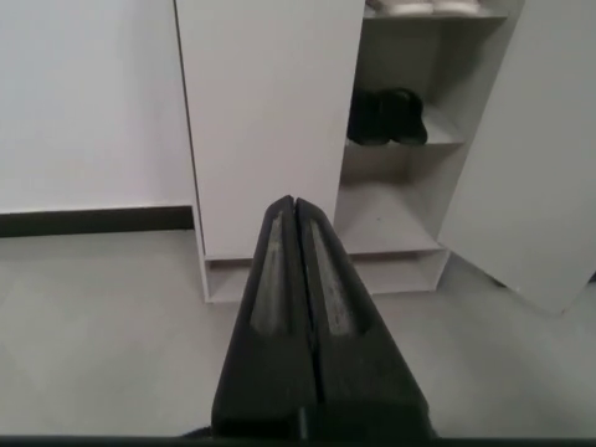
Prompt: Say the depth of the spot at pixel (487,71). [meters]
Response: That's 0.625 m.

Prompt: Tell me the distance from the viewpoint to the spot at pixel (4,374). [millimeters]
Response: Close to 619 mm.

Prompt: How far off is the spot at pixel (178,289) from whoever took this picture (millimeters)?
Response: Roughly 795 mm from the viewpoint.

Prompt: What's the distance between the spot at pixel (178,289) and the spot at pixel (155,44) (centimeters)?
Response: That's roughly 46.1 cm.

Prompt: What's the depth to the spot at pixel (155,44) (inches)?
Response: About 27.2 in from the camera.

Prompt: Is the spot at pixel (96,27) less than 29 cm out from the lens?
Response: no

